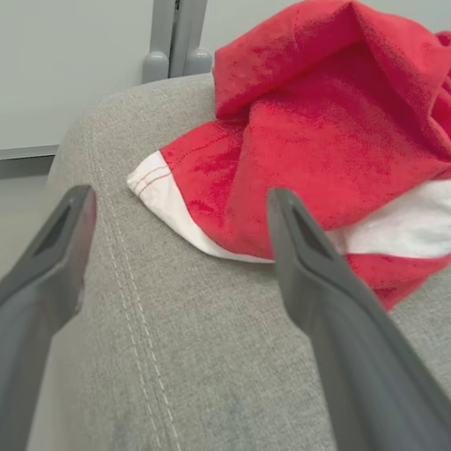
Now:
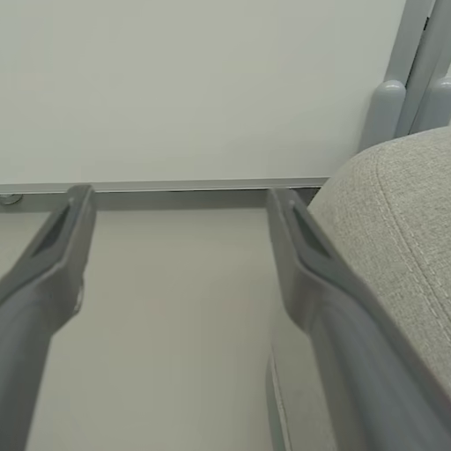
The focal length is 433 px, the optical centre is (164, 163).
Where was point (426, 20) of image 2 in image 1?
[176, 1]
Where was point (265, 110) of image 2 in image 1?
[51, 80]
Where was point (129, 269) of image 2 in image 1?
out of view
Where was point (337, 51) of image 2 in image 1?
[105, 25]
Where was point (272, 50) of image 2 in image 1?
[47, 24]
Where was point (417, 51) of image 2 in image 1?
[173, 26]
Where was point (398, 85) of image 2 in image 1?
[162, 56]
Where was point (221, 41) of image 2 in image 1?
out of view
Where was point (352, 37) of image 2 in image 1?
[116, 13]
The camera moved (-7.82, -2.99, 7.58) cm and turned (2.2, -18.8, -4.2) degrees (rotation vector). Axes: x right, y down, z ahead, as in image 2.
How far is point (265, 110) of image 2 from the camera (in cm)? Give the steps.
Match in image 1: (51, 80)
Lens distortion: small
Without the rotation = (51, 80) rotated by (-2.2, 18.8, 4.2) degrees = (201, 97)
Disparity in x = 201 − 265 = -64 px
Pixels from centre = 201 − 164 = 37 px
Depth = (focal length × move right − pixels from centre × move ahead) ÷ disparity = (433 × (-7.82) − 37 × 7.58) ÷ (-64) = (-3386.06 − 280.46) ÷ (-64) = -3666.52 ÷ (-64) = 57.3 cm
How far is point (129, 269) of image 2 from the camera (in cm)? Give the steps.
Match in image 1: out of view, so can't triangulate
Estimated depth ≈ 61.9 cm
